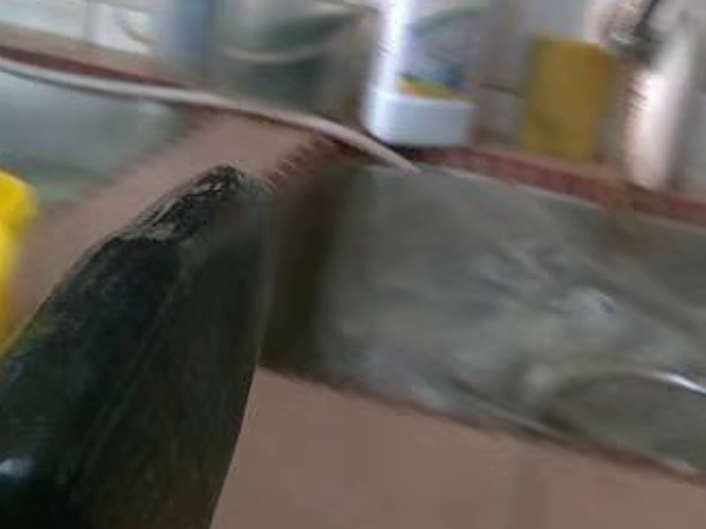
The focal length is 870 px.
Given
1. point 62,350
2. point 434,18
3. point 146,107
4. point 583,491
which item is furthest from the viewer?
point 146,107

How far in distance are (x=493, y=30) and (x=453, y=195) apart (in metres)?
0.155

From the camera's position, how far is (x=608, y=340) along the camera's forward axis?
60.6 centimetres

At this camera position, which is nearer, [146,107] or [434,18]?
[434,18]

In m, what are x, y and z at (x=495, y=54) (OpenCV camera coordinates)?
(0.116, -0.172, 0.679)

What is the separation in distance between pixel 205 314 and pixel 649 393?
55.2 cm

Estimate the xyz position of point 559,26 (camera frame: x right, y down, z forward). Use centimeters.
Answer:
(16.6, -19.1, 65.9)

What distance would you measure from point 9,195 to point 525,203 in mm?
387

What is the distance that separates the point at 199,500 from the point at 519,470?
9.75 inches

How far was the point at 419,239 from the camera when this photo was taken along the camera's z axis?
60.8 centimetres

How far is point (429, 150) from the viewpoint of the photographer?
0.640 m

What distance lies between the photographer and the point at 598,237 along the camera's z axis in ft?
2.042

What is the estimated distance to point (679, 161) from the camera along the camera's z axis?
617 millimetres

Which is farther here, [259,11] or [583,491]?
[259,11]

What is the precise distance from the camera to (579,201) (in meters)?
0.621

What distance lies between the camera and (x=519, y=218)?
613 mm

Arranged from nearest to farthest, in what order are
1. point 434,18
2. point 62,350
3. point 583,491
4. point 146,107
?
1. point 62,350
2. point 583,491
3. point 434,18
4. point 146,107

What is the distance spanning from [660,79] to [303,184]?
0.267 metres

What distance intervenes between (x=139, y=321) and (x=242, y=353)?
0.021 meters

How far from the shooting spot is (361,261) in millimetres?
610

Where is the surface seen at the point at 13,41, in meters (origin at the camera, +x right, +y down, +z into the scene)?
(-0.278, -0.186, 0.739)

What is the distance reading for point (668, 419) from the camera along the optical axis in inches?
22.45
